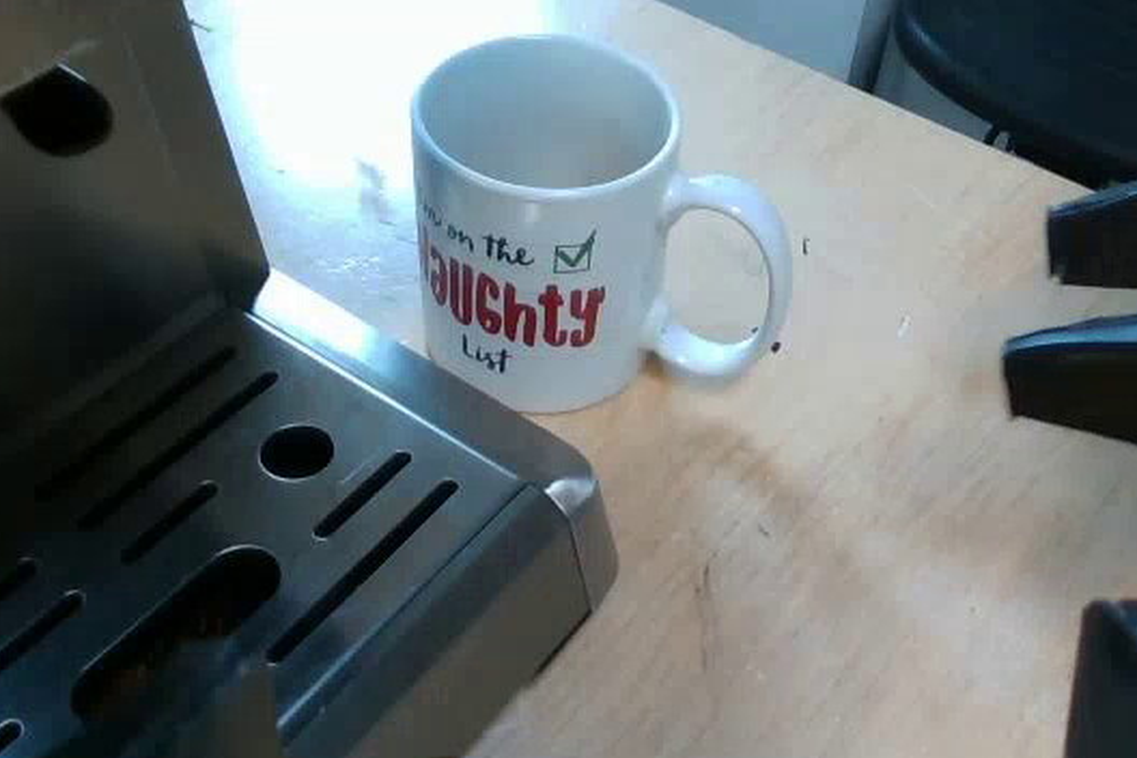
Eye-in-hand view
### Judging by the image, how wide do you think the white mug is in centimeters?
roughly 10.8 centimeters

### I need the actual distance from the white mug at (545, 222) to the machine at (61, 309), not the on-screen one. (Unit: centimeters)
roughly 12.8 centimeters

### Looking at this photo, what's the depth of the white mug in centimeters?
roughly 36.9 centimeters

